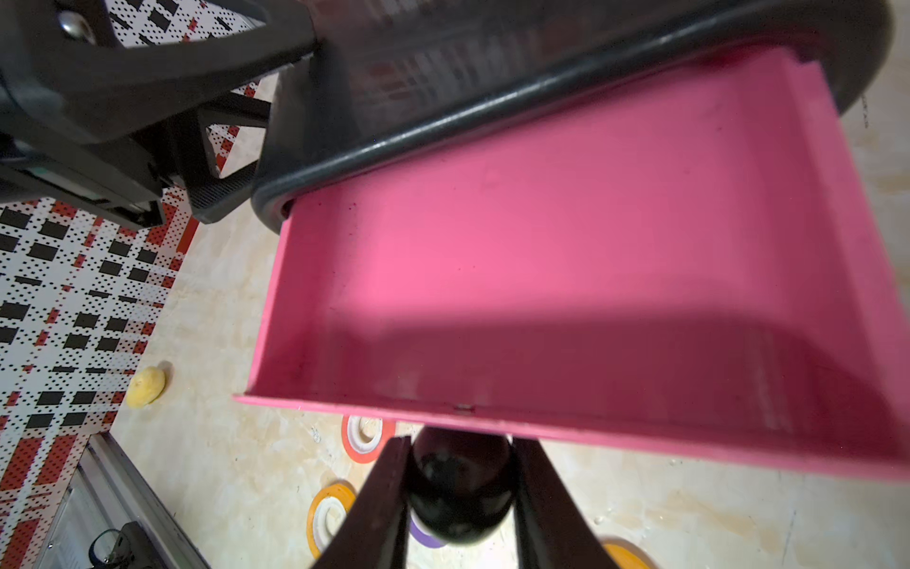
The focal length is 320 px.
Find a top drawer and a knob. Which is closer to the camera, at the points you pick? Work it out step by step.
Top drawer: at (541, 246), depth ≈ 10.9 cm
Knob: at (458, 498), depth ≈ 7.3 cm
Depths: 7.3 < 10.9
Answer: knob
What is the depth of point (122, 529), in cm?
38.2
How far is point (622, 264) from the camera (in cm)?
9.8
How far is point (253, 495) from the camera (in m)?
0.326
